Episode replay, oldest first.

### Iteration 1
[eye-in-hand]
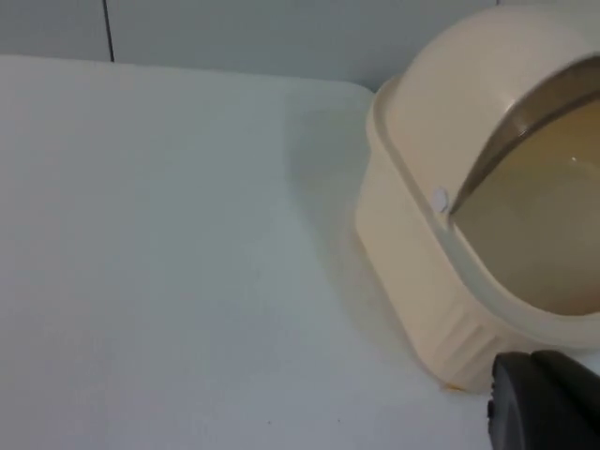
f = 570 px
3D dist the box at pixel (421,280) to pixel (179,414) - 8 inches
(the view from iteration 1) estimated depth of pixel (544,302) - 21 inches
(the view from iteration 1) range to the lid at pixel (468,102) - 15 inches

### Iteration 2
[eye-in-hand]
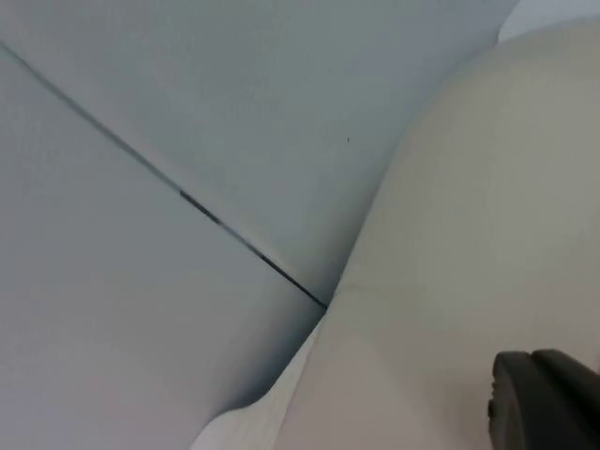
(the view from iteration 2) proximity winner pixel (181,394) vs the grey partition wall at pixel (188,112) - the grey partition wall at pixel (188,112)
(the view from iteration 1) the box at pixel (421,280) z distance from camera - 18 inches
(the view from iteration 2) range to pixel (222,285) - 17 inches
